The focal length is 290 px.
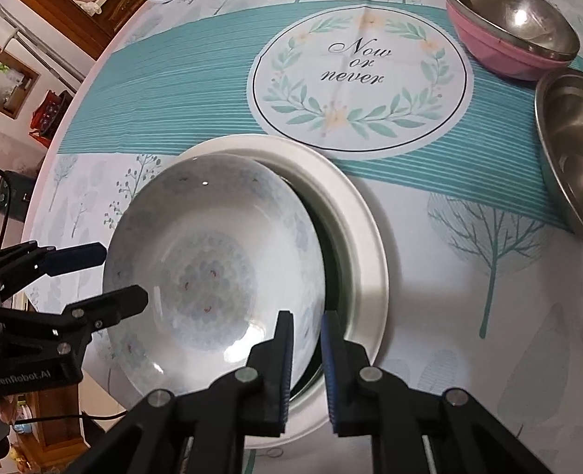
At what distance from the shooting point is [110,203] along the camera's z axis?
0.878 feet

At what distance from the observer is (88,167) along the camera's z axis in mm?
306

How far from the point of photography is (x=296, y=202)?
15.6 cm

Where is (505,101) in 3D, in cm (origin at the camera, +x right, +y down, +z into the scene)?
(17.2, -11.3, 16.3)

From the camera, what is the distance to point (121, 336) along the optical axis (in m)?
0.184

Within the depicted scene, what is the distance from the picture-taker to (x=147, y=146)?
0.875ft

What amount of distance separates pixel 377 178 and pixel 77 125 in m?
0.491

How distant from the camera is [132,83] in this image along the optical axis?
1.052 feet

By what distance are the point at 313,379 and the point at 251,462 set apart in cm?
9.8

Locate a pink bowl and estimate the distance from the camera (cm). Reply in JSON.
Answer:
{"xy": [504, 50], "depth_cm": 12.3}

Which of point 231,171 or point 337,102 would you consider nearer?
point 231,171

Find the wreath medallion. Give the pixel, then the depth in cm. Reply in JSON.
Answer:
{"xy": [361, 79], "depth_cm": 20.5}

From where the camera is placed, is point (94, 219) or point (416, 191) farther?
point (94, 219)

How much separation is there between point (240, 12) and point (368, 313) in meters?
0.384

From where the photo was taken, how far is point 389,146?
7.29 inches

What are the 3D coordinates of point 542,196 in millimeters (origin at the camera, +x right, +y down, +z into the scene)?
(177, -31, 141)

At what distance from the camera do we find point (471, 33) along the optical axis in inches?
5.35

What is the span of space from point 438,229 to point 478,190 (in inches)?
1.66

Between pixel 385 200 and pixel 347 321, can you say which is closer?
pixel 347 321
